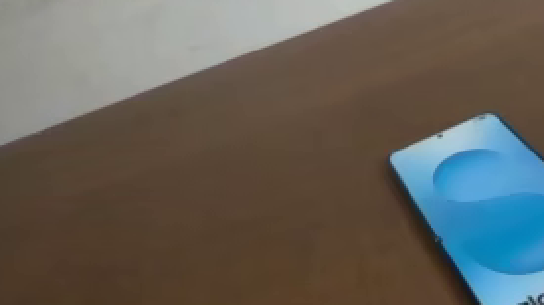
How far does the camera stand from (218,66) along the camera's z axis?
24.94 inches

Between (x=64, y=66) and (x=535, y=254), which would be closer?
(x=535, y=254)

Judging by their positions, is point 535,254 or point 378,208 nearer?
point 535,254

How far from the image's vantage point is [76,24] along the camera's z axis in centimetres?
60.5

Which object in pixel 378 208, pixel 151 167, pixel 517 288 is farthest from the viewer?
pixel 151 167

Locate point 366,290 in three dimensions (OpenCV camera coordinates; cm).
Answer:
(4.9, 7.0, 33.4)

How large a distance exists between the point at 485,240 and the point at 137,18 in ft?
1.34

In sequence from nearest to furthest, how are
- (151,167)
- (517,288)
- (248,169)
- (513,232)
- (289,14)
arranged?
(517,288), (513,232), (248,169), (151,167), (289,14)

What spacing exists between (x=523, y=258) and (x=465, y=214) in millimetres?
44

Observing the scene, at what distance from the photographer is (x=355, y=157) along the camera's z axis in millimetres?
431

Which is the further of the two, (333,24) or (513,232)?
(333,24)

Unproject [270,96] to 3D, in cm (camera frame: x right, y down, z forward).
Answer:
(-0.1, -4.8, 54.5)

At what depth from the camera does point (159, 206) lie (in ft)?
1.53

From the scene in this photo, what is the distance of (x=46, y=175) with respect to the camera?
0.57 meters

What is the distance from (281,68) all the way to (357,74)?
85mm

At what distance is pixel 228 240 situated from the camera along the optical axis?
40.7cm

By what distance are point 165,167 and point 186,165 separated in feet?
0.07

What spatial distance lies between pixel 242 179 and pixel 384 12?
24.3cm

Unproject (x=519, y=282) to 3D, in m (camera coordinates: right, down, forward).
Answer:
(0.113, 0.059, 0.293)

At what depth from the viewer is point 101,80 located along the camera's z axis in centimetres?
63.7

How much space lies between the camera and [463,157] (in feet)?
1.24

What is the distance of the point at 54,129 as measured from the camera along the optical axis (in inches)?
25.40

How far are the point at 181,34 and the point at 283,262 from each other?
0.32 metres
